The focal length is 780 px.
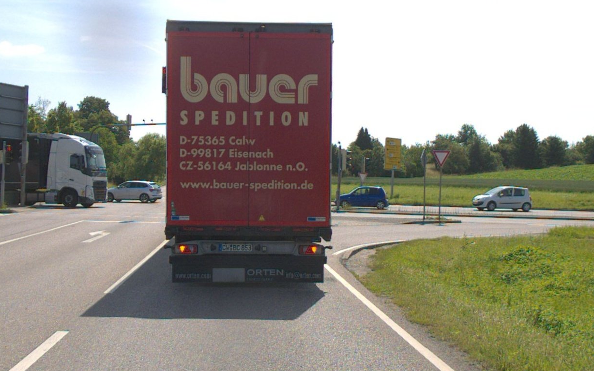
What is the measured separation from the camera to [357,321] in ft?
30.1

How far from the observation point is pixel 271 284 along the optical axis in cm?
1241

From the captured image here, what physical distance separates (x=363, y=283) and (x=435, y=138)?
80.5ft

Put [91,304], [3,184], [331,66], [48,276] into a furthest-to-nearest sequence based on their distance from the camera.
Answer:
1. [3,184]
2. [48,276]
3. [331,66]
4. [91,304]

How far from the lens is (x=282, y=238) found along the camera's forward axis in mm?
13247

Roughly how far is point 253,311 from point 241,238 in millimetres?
4240

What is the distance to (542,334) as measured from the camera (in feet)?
28.8

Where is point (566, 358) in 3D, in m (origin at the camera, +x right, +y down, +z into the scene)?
(2.46, 1.51, 7.29)

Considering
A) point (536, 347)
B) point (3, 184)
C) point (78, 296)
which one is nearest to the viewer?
point (536, 347)

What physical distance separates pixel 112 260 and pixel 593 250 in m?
12.8

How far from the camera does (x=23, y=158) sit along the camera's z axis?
42197 mm

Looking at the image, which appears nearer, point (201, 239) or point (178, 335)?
point (178, 335)

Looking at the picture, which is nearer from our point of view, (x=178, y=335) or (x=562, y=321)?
(x=178, y=335)

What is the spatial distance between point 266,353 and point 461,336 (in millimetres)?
2202

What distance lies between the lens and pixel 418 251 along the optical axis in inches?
820

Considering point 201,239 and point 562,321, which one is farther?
point 201,239

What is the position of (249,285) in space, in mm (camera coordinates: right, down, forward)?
(-756, 1500, 12261)

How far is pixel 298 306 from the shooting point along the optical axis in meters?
10.3

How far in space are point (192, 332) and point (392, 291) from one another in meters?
4.45

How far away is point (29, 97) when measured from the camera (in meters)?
42.0

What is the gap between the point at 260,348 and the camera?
7482mm

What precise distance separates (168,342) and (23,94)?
37734 mm

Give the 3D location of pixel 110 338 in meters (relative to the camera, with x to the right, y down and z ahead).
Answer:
(-1.88, 1.47, 7.79)
